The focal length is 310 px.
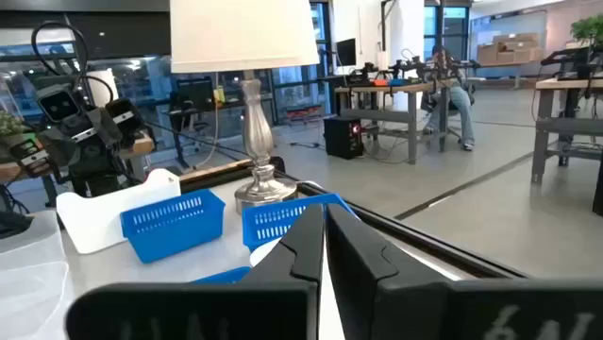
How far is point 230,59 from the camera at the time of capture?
1.456ft

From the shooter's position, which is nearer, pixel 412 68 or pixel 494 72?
pixel 412 68

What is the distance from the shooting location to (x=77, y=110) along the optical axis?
0.484m

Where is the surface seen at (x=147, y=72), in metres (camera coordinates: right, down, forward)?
(-1.899, -1.205, 3.766)

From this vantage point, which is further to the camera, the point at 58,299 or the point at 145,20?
the point at 145,20

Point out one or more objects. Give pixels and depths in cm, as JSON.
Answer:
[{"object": "desk", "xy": [411, 89], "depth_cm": 342.6}]

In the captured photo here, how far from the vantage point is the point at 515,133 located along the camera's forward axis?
4.307m

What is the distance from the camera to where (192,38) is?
449mm

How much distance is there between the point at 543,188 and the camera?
2.682 m

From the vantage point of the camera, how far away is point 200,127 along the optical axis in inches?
164.75

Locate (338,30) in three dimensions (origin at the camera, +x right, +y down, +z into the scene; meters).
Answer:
(0.539, -2.042, 4.501)

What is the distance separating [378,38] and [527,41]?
218.2cm

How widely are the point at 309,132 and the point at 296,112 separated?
38.6 centimetres

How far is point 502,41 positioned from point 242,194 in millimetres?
5390

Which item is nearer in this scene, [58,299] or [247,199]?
[58,299]

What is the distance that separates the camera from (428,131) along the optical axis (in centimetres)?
420.2

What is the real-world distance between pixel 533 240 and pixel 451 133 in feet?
8.482

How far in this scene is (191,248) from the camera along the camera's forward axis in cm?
48.3
